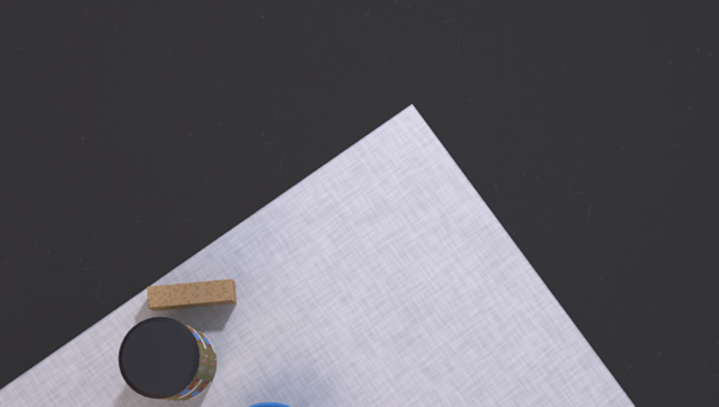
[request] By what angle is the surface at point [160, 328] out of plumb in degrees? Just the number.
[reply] 90
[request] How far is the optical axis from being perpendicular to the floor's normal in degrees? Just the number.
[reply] 80
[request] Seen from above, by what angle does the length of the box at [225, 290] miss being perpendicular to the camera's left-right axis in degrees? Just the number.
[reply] 88
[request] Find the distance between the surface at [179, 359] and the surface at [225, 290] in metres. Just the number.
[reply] 0.115
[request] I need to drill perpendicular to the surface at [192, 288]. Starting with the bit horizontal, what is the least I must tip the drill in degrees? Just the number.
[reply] 90
